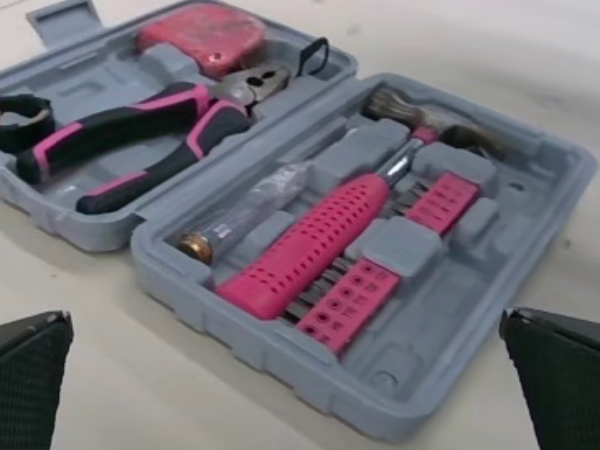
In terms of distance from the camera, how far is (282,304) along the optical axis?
21.7 centimetres

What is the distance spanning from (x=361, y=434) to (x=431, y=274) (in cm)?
7.5

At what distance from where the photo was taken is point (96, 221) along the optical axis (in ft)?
0.750

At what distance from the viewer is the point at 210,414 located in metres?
0.193

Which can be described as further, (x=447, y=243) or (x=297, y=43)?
(x=297, y=43)

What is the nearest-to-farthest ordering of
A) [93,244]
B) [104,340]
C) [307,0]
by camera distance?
1. [104,340]
2. [93,244]
3. [307,0]

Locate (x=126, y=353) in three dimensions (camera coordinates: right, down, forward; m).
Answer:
(-0.058, 0.043, 0.206)

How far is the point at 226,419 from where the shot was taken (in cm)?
19.3

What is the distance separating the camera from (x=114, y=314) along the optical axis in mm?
219

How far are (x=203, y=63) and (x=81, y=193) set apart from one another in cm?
12.1

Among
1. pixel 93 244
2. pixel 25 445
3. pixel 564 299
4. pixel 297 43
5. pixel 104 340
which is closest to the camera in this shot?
pixel 25 445

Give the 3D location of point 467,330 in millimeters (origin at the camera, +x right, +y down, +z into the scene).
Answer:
(54, 35, 214)

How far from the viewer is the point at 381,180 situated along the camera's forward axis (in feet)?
0.918

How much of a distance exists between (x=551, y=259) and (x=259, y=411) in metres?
0.153

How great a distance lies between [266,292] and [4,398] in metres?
0.143

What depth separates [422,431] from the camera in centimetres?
20.0

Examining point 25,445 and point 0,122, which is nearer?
point 25,445

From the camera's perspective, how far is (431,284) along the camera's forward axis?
24.3 cm

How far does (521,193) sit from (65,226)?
0.200m

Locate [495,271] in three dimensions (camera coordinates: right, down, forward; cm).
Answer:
(7.4, 1.8, 25.3)

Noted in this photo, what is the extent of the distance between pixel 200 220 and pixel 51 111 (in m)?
0.096

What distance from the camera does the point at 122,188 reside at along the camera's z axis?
24.8 cm

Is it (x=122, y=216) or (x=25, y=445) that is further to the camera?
(x=122, y=216)
